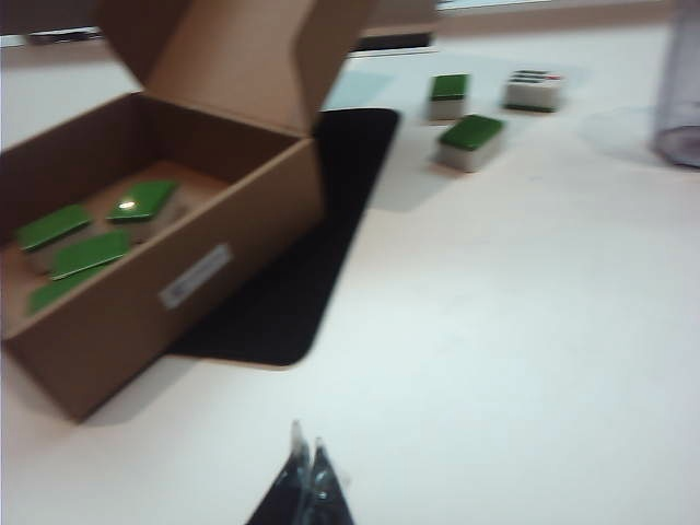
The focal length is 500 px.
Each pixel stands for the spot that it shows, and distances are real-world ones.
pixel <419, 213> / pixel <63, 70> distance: 62.3 centimeters
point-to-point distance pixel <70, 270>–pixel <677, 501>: 31.4 centimeters
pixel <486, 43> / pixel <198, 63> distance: 32.5 centimeters
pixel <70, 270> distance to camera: 29.0 centimeters
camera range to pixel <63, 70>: 69.6 centimeters
